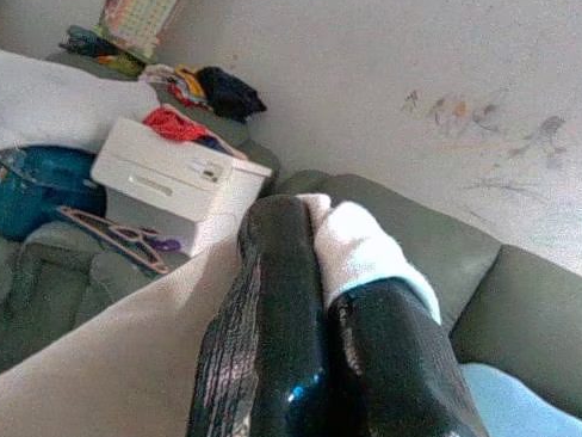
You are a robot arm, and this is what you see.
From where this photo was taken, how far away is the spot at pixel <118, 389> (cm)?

The camera is 8.8 centimeters from the spot at pixel <118, 389>.

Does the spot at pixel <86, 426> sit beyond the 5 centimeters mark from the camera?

yes

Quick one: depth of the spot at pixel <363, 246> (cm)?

The depth is 7.5 centimeters.

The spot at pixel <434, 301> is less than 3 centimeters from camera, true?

no

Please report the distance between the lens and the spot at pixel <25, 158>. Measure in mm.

I'd estimate 1178 millimeters.

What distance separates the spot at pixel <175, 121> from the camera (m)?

Estimated at 1.265 meters.

